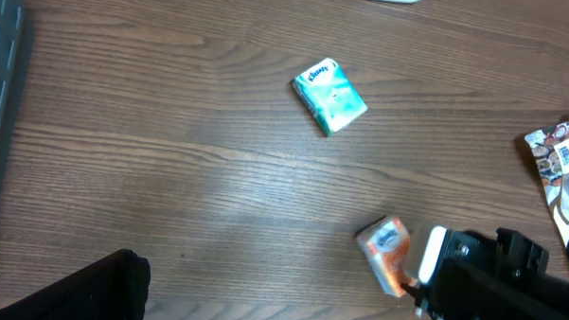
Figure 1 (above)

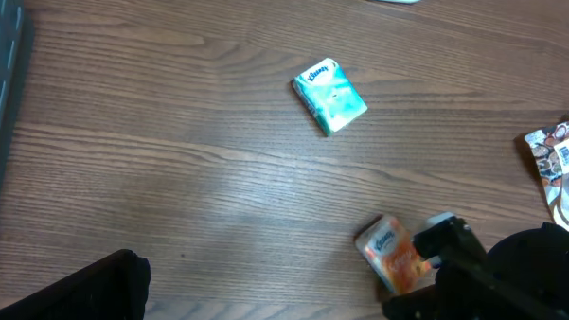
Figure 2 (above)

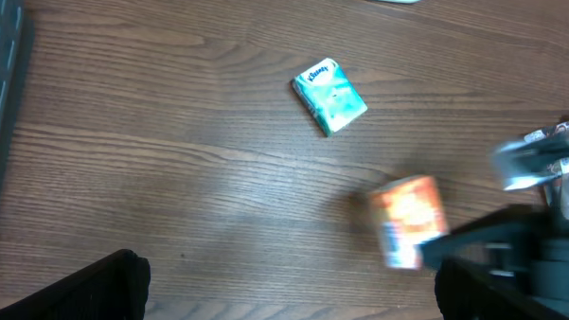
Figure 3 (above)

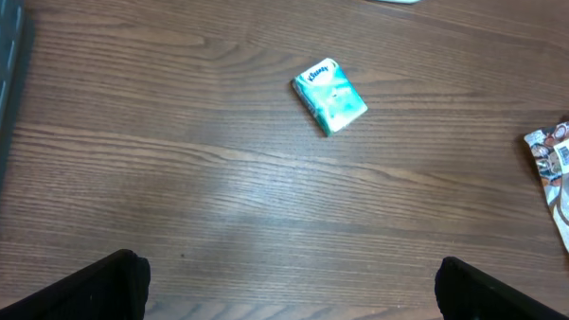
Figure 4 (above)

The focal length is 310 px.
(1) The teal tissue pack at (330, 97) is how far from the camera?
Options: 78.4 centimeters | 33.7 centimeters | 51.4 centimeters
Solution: 33.7 centimeters
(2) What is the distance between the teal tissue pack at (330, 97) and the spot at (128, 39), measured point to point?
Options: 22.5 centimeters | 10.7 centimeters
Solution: 22.5 centimeters
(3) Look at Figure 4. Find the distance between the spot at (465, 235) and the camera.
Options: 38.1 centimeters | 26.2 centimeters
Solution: 38.1 centimeters
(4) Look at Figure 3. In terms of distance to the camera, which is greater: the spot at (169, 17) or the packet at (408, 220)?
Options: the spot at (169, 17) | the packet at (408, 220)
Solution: the spot at (169, 17)
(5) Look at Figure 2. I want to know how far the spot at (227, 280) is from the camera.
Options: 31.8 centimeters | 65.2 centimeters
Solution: 31.8 centimeters
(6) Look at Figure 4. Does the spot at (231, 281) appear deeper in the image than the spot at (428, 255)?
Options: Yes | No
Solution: No
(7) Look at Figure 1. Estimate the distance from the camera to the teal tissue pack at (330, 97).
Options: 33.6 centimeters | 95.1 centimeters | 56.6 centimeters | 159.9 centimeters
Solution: 33.6 centimeters
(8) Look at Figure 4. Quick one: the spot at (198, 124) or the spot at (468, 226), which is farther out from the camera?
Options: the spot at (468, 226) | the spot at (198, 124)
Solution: the spot at (468, 226)
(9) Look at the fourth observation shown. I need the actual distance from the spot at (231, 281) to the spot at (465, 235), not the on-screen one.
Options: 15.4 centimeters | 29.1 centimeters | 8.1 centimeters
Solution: 29.1 centimeters
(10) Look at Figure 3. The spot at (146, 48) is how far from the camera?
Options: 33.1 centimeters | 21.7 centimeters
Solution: 33.1 centimeters
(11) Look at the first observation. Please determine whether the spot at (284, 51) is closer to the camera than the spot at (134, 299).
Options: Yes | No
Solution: No
